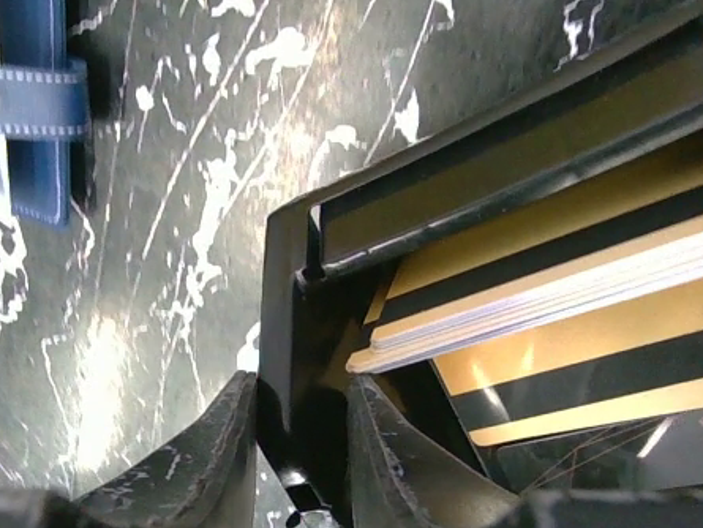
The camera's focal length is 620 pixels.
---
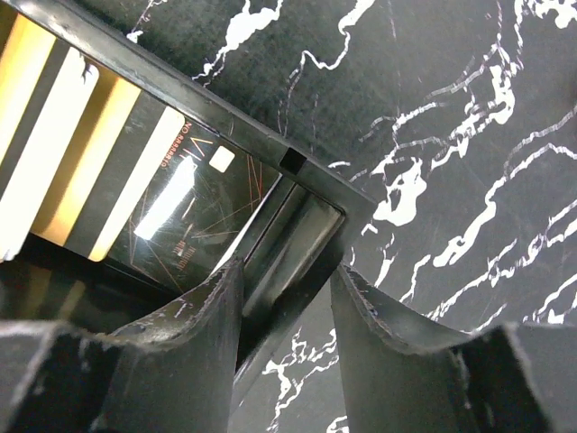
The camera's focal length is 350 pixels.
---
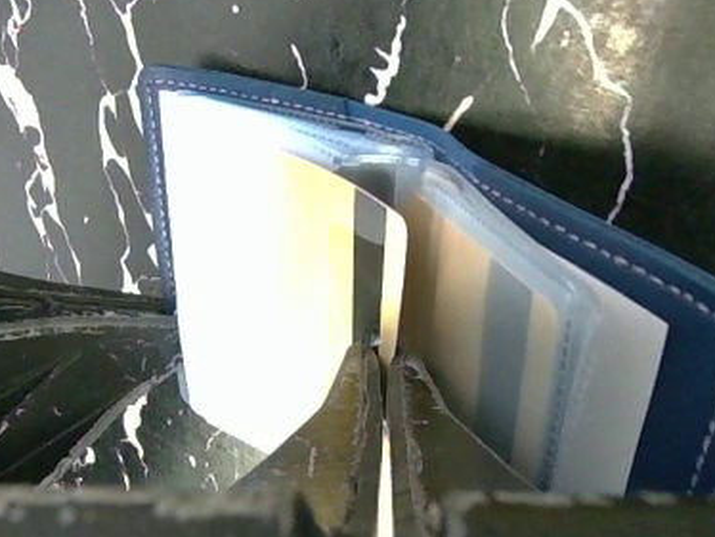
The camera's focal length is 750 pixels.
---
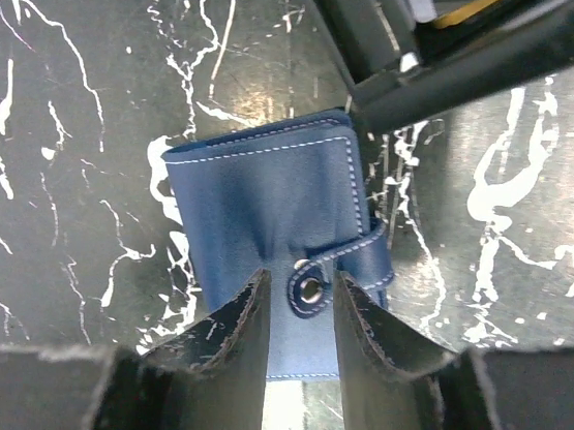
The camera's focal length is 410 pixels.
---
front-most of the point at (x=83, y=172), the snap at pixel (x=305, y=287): snap at pixel (x=305, y=287)
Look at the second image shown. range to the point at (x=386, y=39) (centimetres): 18.0
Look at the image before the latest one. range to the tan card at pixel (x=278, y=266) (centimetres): 17.8
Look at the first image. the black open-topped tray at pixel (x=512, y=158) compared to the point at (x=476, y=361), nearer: black open-topped tray at pixel (x=512, y=158)
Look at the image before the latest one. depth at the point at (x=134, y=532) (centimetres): 3.4
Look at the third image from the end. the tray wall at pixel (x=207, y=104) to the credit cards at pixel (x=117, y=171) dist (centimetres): 8.6
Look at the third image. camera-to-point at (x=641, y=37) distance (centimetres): 11.8
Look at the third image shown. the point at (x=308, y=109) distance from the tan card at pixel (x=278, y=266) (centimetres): 3.8
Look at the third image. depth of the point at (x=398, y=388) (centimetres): 11.8
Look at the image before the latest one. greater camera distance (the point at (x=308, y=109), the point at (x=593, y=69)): point at (x=308, y=109)
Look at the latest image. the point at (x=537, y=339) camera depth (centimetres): 15.8
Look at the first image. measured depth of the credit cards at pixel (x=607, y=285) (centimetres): 11.5
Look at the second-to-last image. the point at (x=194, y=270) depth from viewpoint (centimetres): 19.4
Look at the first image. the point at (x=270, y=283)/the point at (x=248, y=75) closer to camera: point at (x=270, y=283)
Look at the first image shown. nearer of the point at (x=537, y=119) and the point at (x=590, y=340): point at (x=537, y=119)
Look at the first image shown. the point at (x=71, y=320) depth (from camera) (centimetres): 25.7
